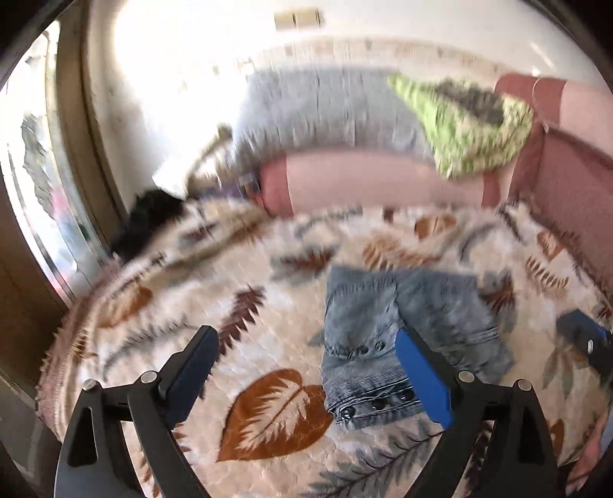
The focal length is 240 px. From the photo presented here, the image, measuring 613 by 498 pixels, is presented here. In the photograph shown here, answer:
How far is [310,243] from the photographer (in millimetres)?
533

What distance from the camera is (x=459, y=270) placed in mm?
391

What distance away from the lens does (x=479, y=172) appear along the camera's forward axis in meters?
0.509

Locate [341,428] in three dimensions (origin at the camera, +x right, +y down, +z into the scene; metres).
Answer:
(0.041, 0.186, 0.216)

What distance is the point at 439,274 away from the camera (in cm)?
32.2

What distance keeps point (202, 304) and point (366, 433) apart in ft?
1.124

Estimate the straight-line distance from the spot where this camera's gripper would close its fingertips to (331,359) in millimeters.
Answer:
160

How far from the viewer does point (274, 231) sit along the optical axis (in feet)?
1.988

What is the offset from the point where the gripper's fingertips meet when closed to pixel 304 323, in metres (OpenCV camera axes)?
(-0.001, 0.057, 0.223)

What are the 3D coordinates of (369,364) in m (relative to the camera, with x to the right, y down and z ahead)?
(0.072, 0.114, 0.242)

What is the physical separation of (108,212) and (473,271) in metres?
1.456

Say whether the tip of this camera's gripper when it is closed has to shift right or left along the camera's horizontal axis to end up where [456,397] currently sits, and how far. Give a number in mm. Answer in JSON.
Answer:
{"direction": "right", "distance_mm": 51}

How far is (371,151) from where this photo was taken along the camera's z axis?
59.7 centimetres

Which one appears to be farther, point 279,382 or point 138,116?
point 138,116

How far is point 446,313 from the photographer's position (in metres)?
0.275

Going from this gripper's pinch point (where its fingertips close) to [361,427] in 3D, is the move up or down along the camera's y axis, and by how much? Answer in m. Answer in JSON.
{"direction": "down", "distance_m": 0.131}

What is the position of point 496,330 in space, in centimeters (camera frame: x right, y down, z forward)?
(24.7, 8.7, 22.1)

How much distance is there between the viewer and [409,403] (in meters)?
0.198

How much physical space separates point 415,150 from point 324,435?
0.671 meters

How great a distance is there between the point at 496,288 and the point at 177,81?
1285mm

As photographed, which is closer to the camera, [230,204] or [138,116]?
[230,204]

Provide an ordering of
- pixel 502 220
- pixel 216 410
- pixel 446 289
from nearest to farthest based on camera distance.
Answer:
pixel 216 410 → pixel 446 289 → pixel 502 220

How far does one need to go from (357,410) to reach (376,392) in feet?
0.089

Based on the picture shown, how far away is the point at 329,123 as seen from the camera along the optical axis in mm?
550

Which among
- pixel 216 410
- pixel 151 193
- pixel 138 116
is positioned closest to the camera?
pixel 216 410

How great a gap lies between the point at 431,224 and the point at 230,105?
85.3 cm

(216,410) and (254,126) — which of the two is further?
(254,126)
